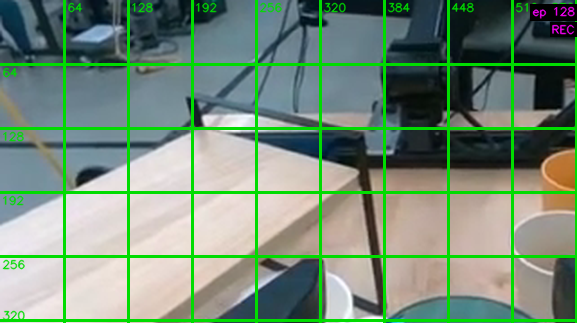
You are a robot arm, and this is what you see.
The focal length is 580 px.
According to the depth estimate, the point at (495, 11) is 107.5cm from the camera.
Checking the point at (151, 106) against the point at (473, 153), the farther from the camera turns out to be the point at (151, 106).
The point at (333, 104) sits 291.8cm from the camera.
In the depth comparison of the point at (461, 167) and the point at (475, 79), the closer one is the point at (461, 167).
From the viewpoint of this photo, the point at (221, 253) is 37.8cm away.
